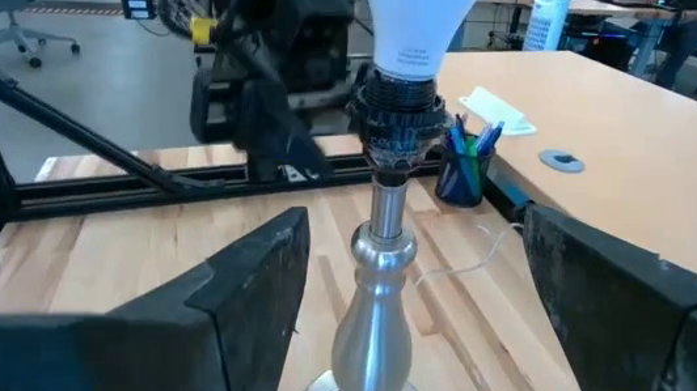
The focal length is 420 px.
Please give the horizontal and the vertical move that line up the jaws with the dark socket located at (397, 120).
Left 0mm, up 3mm.
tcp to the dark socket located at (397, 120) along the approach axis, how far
90mm.
